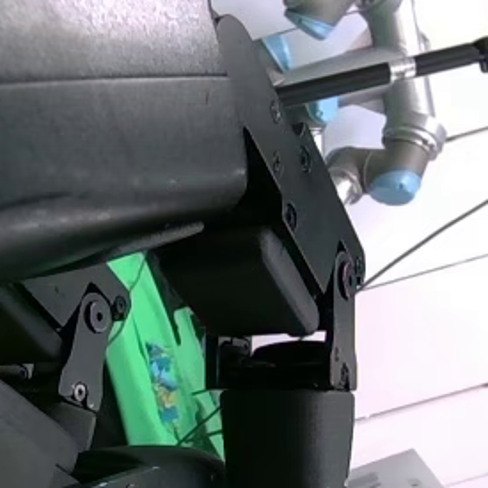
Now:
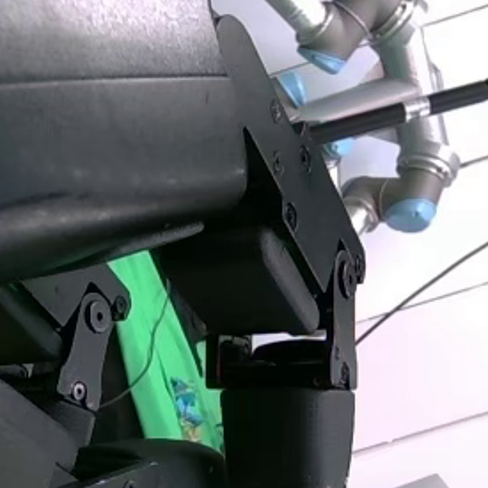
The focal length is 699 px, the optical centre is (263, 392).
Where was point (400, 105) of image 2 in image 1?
[385, 65]
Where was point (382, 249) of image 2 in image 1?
[366, 222]
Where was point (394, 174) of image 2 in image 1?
[380, 146]
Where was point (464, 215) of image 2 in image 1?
[447, 186]
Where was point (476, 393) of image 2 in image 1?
[455, 370]
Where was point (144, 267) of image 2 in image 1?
hidden
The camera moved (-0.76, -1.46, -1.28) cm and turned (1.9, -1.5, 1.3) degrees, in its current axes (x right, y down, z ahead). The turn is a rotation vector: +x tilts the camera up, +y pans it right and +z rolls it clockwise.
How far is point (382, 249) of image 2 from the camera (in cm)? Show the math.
Same point in image 1: (366, 222)
Lens distortion: small
Without the rotation = (366, 222) rotated by (-1.9, 1.5, -1.3) degrees = (380, 243)
Shift in y = 243 − 249 = -6 px, too small to triangulate
Estimated depth ≈ 195.4 cm
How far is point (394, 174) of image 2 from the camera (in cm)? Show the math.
Same point in image 1: (380, 146)
Lens distortion: small
Without the rotation = (380, 146) rotated by (-1.9, 1.5, -1.3) degrees = (392, 168)
Shift in y = 168 − 174 = -6 px, too small to triangulate
Estimated depth ≈ 170.8 cm
